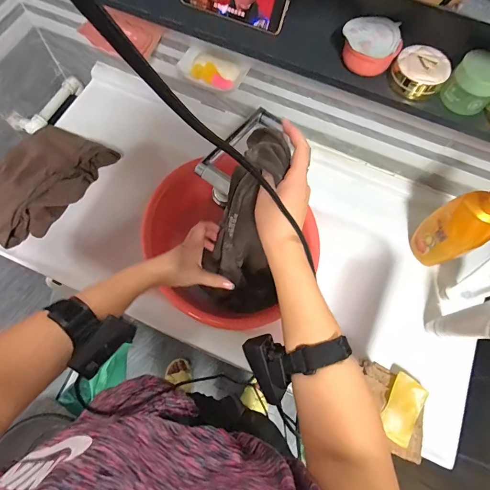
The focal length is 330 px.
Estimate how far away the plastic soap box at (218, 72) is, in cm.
63.0
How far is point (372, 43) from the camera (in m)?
0.436
